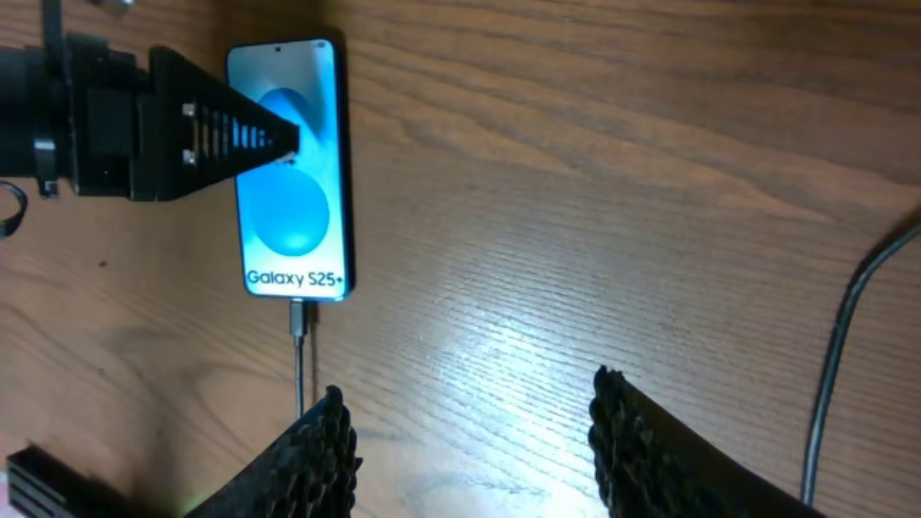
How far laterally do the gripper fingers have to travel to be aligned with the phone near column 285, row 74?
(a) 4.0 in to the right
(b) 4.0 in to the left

(b) 4.0 in to the left

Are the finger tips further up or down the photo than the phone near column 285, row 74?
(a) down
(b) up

(a) down

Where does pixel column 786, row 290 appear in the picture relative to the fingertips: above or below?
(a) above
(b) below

(a) above

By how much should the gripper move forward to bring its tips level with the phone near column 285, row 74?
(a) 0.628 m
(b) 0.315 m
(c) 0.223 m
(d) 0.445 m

(c) 0.223 m

